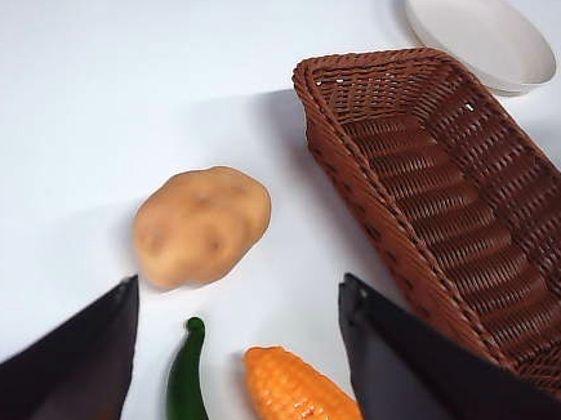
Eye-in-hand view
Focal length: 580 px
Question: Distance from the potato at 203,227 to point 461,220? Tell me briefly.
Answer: That's roughly 0.244 m.

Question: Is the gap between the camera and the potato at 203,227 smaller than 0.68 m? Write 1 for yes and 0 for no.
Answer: 1

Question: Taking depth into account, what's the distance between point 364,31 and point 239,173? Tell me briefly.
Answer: Estimated: 0.350 m.

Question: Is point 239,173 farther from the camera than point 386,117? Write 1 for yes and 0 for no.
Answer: 0

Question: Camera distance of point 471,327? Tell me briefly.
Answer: 0.340 m, roughly.

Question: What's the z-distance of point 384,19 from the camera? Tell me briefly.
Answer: Around 0.677 m.

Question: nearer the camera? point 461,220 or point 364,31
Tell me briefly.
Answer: Going with point 461,220.

